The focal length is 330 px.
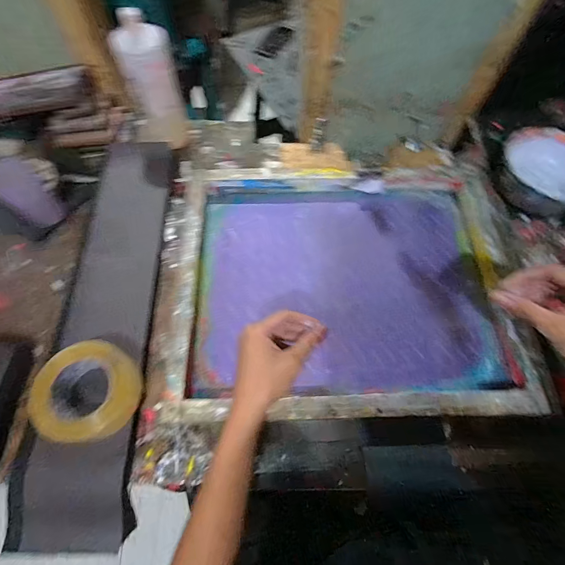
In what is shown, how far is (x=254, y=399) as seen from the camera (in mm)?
345

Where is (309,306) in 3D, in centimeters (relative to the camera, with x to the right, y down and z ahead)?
(4.7, 4.1, 56.7)

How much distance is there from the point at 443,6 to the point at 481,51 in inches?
5.37

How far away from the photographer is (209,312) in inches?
21.42

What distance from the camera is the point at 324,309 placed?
1.847 ft

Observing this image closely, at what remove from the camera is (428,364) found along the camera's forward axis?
521 millimetres

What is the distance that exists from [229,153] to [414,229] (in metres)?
0.407

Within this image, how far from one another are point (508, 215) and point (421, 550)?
583 mm

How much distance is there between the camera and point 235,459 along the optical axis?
1.090 ft

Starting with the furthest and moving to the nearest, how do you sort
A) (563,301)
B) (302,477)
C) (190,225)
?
1. (190,225)
2. (302,477)
3. (563,301)

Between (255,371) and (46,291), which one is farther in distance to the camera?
(46,291)

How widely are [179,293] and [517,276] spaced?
451mm

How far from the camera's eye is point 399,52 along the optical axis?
62.7cm

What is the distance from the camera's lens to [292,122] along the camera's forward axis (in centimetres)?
97.7

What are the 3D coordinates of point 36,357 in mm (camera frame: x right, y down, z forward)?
(-379, 115, 503)

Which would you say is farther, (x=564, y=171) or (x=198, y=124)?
(x=198, y=124)

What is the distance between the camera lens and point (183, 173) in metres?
0.681

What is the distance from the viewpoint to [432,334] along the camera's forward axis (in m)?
0.544

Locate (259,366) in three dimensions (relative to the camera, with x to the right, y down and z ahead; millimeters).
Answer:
(-24, 89, 351)

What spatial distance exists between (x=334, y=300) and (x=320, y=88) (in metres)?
0.448

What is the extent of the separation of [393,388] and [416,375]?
0.146 feet

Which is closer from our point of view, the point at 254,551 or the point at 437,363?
the point at 254,551

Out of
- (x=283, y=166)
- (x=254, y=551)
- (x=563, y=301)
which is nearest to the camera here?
(x=563, y=301)
